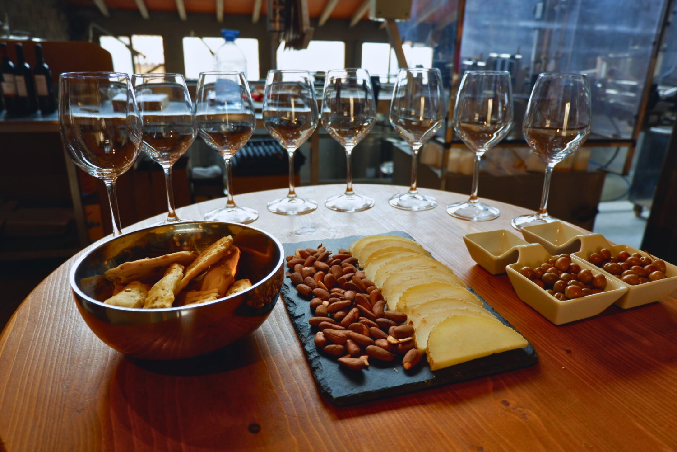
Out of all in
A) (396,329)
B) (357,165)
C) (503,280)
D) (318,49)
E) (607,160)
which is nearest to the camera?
(396,329)

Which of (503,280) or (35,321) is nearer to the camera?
(35,321)

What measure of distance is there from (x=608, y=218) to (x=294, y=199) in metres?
3.41

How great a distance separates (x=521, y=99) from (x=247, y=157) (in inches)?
59.9

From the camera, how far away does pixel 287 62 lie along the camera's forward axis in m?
5.18

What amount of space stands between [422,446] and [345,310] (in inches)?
8.3

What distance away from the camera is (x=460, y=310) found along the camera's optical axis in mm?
544

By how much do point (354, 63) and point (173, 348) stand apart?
371 inches

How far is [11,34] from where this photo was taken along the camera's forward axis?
14.5ft

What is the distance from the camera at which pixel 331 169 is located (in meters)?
3.61

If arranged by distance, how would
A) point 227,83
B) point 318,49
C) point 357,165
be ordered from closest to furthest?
point 227,83
point 357,165
point 318,49

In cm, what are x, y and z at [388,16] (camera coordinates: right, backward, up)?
(21, -186, 86)

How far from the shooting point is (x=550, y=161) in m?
0.95

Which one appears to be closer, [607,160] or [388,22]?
[388,22]

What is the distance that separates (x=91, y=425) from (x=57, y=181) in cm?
266

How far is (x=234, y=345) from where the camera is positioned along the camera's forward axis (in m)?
0.54

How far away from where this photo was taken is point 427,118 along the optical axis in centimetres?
102

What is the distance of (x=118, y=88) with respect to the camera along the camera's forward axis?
2.19ft

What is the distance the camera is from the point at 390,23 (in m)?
1.94

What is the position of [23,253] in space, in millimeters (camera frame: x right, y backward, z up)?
(-1670, -2393, -145)

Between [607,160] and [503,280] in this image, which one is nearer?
[503,280]

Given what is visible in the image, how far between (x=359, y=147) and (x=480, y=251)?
9.87 ft

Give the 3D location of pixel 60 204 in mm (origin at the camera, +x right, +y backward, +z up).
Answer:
(-1659, -2693, 125)
